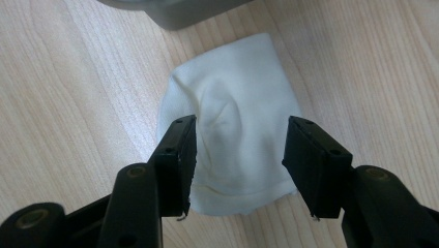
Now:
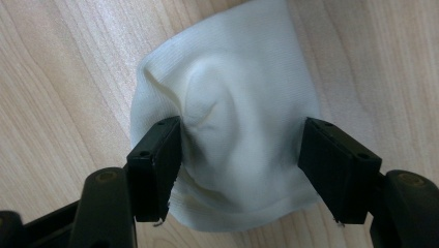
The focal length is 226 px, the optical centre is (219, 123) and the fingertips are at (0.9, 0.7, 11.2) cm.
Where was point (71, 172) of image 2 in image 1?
[85, 174]
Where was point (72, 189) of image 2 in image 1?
[85, 189]
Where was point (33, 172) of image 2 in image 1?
[53, 174]
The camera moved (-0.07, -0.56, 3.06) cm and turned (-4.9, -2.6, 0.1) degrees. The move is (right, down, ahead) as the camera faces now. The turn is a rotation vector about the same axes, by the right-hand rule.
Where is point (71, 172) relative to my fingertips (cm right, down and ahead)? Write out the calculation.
Match in image 1: (85, 174)
Lens distortion: small
Corrected for the turn = (85, 174) rotated by (4.9, 2.6, -0.1) degrees = (100, 153)
Shift in x = 100 - 71 = 29 px
Pixels from centre = 100 - 219 = -119 px
Depth = (focal length · move right - pixels from centre · move ahead) / shift = (226 · (-0.07) - (-119) · 3.06) / 29 = (-15.82 - (-364.14)) / 29 = 348.32 / 29 = 12.0 cm
Right of the camera = (x - centre x) · depth / focal length = (71 - 219) · 12.0 / 226 = -7.9 cm
Down from the camera = (y - centre y) · depth / focal length = (172 - 123) · 12.0 / 226 = 2.6 cm
Offset = (right, down, depth) - fingertips = (-7.9, 2.6, 12.0) - (0.9, 0.7, 11.2) = (-8.8, 1.9, 0.8) cm
Is that point where the fingertips would close? no
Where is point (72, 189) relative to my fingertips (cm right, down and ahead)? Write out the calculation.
Match in image 1: (85, 189)
Lens distortion: small
Corrected for the turn = (85, 189) rotated by (4.9, 2.6, -0.1) degrees = (101, 167)
Shift in x = 101 - 72 = 29 px
Pixels from centre = 101 - 219 = -118 px
Depth = (focal length · move right - pixels from centre · move ahead) / shift = (226 · (-0.07) - (-118) · 3.06) / 29 = (-15.82 - (-361.08)) / 29 = 345.26 / 29 = 11.9 cm
Right of the camera = (x - centre x) · depth / focal length = (72 - 219) · 11.9 / 226 = -7.7 cm
Down from the camera = (y - centre y) · depth / focal length = (189 - 123) · 11.9 / 226 = 3.5 cm
Offset = (right, down, depth) - fingertips = (-7.7, 3.5, 11.9) - (0.9, 0.7, 11.2) = (-8.6, 2.8, 0.7) cm
Is that point where the fingertips would close? no
